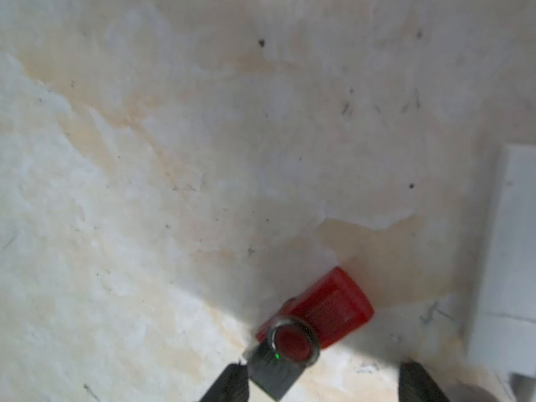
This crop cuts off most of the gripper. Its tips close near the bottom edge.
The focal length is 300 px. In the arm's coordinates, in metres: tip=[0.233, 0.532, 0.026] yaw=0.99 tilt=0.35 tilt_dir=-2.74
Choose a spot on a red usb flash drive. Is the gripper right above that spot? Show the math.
Red usb flash drive: pixel (319, 315)
Where the gripper would land: (320, 360)
Gap right in the picture ≈ 0.001 m
Gap up in the picture ≈ 0.020 m
Picture right, in the arm's axes = (cos(yaw), sin(yaw)) = (cos(0.99), sin(0.99)) = (0.549, 0.836)
Picture up, in the arm's axes = (-sin(yaw), cos(yaw)) = (-0.836, 0.549)
Move = gap right * picture right + gap up * picture up = 0.001 * (0.549, 0.836) + 0.020 * (-0.836, 0.549) = (-0.016, 0.012) m
Goal = tip + move = (0.233, 0.532) + (-0.016, 0.012) = (0.217, 0.544) m
Distance to move = sqrt((-0.016)^2 + 0.012^2) = 0.02000 m
Lined up (within 0.02 m)? 0.02000 >= 0.02, so no
